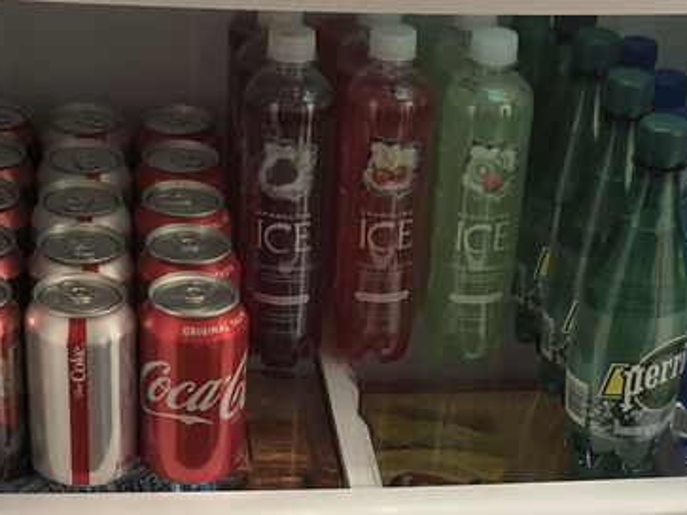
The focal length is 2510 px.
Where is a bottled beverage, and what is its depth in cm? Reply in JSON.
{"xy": [633, 320], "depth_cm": 144.5}
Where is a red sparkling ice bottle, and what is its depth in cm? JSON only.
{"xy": [379, 197], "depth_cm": 145.3}
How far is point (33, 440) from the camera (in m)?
1.410
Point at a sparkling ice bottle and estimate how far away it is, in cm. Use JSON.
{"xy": [282, 195], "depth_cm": 145.6}
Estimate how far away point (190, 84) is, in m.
1.580
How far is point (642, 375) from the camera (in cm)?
145.9
